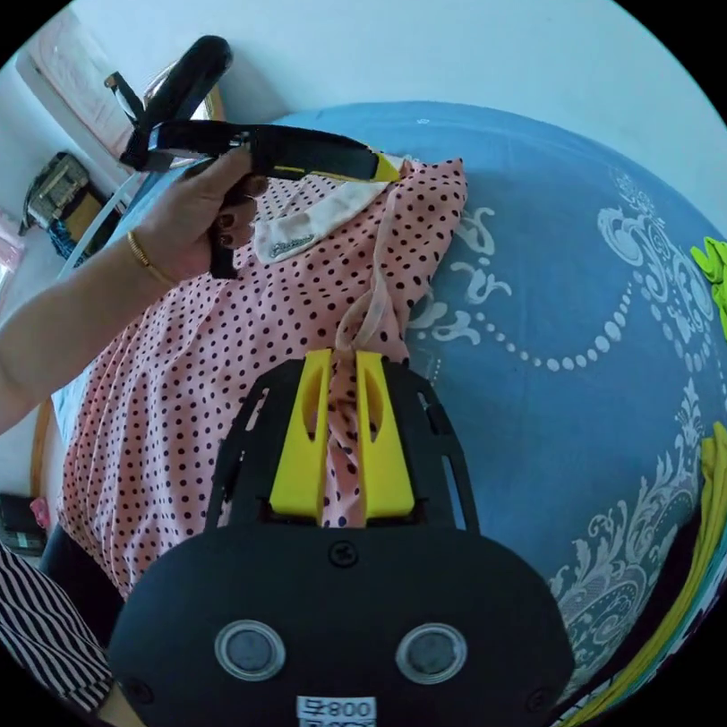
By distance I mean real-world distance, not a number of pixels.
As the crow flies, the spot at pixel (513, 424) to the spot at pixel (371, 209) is 24.8 centimetres.
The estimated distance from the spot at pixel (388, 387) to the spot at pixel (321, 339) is 11.1 centimetres.
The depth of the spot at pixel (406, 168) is 24.6 centimetres.
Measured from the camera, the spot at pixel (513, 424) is 15.5 centimetres away.
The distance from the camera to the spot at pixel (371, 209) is 24.5 centimetres.
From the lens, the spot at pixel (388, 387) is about 9.7 centimetres away.
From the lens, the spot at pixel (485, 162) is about 24.2 centimetres away.
